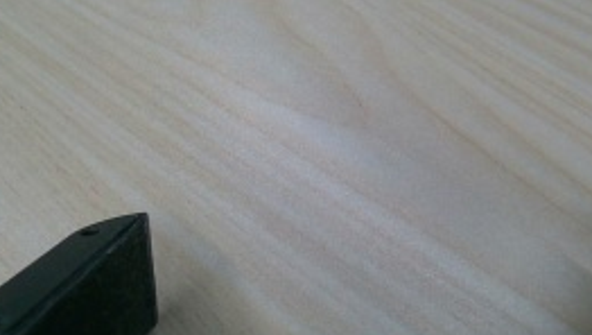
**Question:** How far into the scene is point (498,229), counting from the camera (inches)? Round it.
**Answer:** Around 4 in.

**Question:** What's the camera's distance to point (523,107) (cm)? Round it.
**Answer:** Its depth is about 12 cm.

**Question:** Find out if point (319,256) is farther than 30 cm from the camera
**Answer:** no

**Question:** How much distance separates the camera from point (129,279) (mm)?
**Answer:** Close to 75 mm.

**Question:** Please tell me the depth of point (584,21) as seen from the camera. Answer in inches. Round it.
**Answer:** It's 5 in away.

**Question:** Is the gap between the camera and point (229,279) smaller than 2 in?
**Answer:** no

